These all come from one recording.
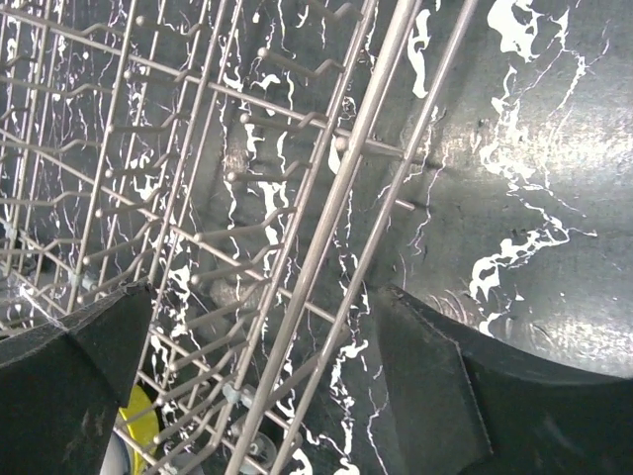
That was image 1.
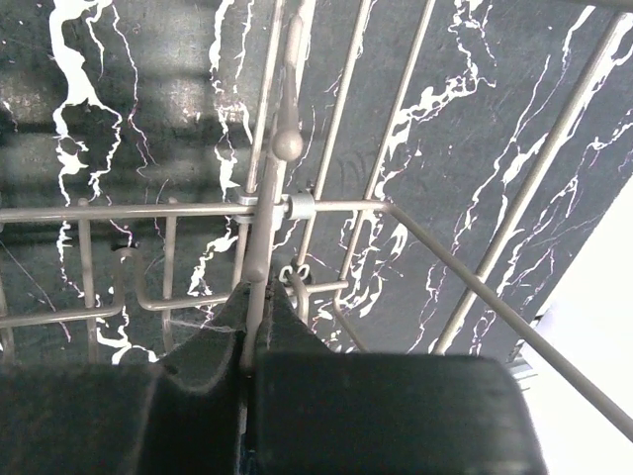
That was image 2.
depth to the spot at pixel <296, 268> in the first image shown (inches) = 12.9
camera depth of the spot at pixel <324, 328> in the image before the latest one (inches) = 12.7
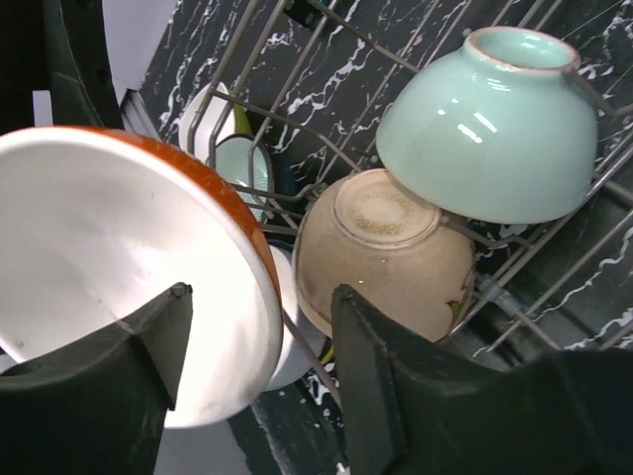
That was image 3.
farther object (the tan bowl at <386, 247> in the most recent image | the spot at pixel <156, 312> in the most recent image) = tan bowl at <386, 247> in the most recent image
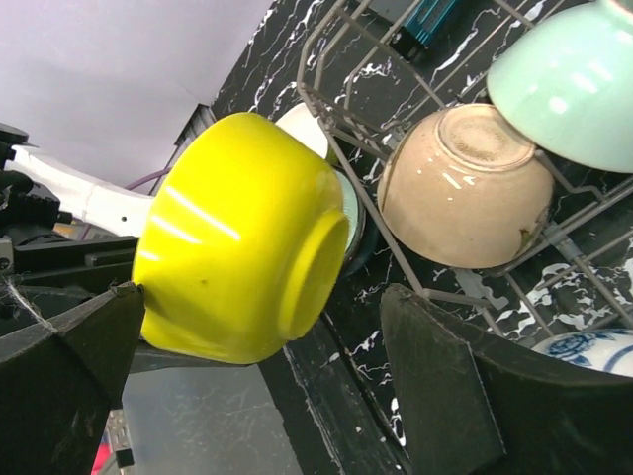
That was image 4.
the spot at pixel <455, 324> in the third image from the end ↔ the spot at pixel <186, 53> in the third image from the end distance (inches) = 11.4
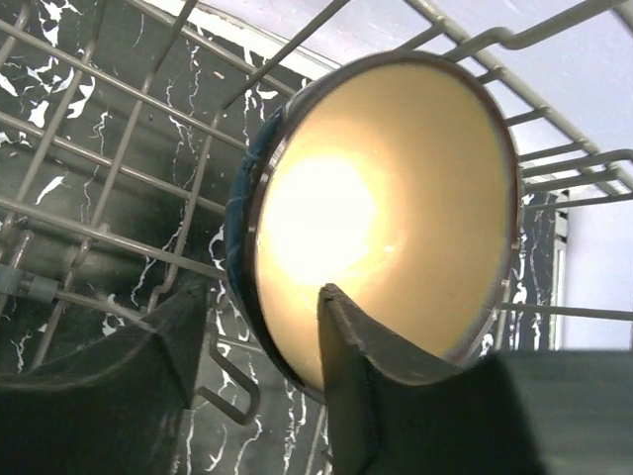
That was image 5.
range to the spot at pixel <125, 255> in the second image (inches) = 7.6
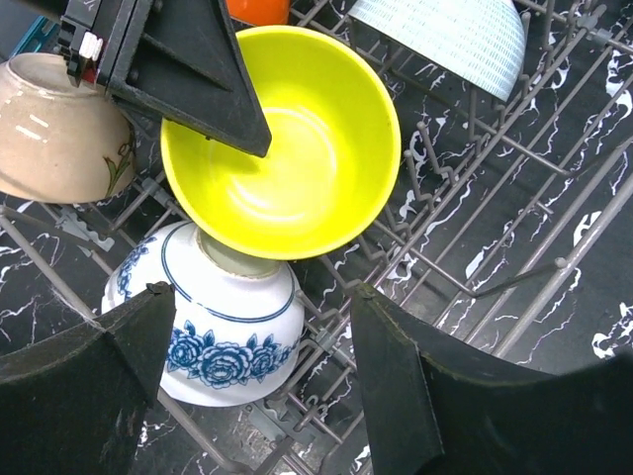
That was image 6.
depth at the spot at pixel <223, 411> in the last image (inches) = 13.0
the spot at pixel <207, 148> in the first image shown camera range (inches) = 13.6
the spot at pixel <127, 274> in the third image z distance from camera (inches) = 6.8
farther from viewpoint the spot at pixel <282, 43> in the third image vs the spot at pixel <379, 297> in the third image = spot at pixel <282, 43> in the third image
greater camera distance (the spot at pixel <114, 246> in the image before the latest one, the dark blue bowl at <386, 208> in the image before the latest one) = spot at pixel <114, 246> in the image before the latest one
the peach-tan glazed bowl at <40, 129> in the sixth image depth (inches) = 9.9
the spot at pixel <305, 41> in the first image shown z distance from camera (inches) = 11.9
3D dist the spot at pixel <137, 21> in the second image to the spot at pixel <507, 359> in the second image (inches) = 19.0
